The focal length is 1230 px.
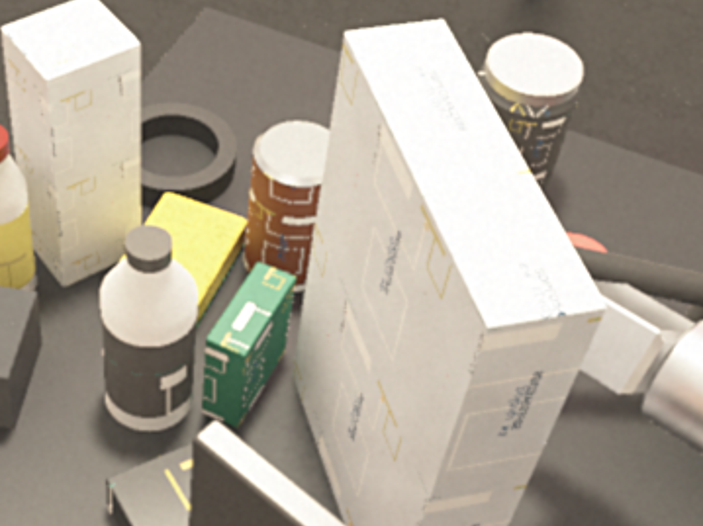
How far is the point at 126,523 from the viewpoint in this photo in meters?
0.769

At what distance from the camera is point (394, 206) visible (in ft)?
2.095

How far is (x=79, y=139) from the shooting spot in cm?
83.2

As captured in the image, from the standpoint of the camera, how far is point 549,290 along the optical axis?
56.5cm

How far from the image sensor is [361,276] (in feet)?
2.324

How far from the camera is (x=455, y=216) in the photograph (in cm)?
58.9

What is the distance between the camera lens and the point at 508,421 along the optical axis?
0.614 m
